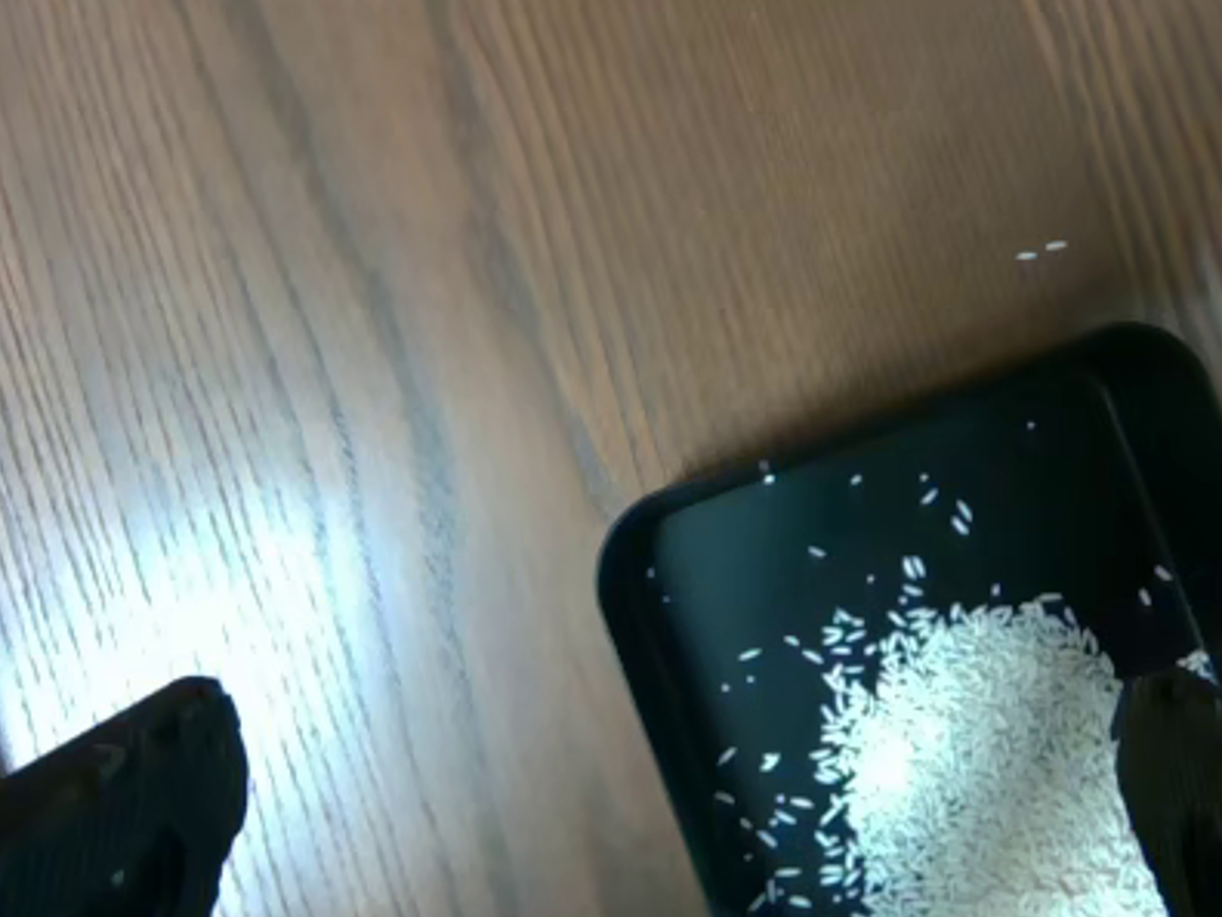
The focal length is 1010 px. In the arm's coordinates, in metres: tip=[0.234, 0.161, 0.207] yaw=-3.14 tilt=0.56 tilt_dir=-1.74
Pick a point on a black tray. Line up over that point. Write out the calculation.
Black tray: at (1075, 446)
Going straight down, the gripper lands at: (593, 545)
Error right in the picture ~ 0.153 m
Error up in the picture ~ 0.032 m
Picture right, in the arm's axes = (cos(yaw), sin(yaw)) = (cos(-3.14), sin(-3.14)) = (-1.000, -0.002)
Picture up, in the arm's axes = (-sin(yaw), cos(yaw)) = (0.002, -1.000)
Move = error right * picture right + error up * picture up = 0.153 * (-1.000, -0.002) + 0.032 * (0.002, -1.000) = (-0.153, -0.032) m
Goal = tip + move = (0.234, 0.161) + (-0.153, -0.032) = (0.081, 0.129) m
Distance to move = sqrt((-0.153)**2 + (-0.032)**2) = 0.156 m
Lined up already (within 0.02 m)? 0.156 >= 0.02, so no
